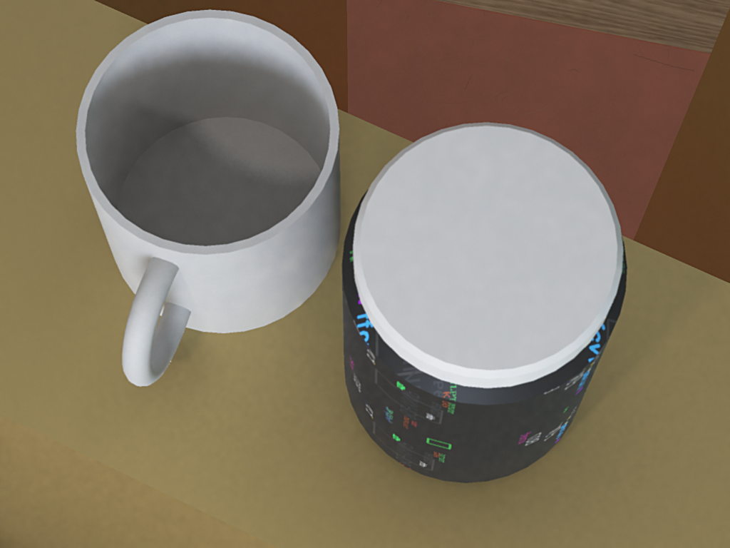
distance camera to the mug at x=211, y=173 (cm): 76
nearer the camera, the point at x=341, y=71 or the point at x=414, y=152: point at x=414, y=152
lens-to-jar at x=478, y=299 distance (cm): 60
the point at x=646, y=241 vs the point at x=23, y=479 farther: point at x=646, y=241
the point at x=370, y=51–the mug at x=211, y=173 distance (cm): 72
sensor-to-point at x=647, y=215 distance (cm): 127
